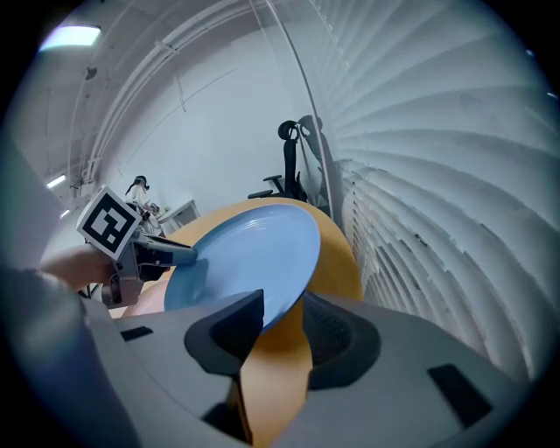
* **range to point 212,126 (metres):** 1.4
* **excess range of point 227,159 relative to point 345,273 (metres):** 1.4
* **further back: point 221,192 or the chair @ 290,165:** point 221,192
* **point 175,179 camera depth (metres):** 1.8
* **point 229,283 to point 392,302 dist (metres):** 0.2
